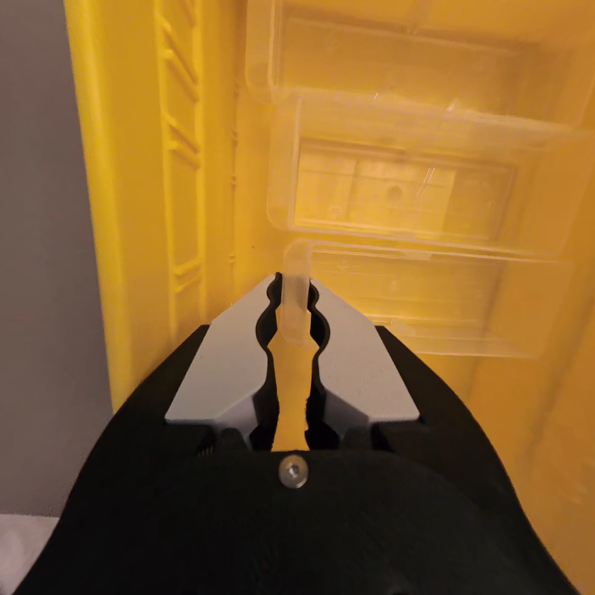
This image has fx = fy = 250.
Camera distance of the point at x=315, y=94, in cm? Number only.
13.0
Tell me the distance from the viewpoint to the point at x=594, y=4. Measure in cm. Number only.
11.4
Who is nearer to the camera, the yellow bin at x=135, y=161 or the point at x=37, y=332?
yellow bin at x=135, y=161
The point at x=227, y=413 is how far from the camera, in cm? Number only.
6.5
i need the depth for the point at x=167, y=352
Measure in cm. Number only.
9.2
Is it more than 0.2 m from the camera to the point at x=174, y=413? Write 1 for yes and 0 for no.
0
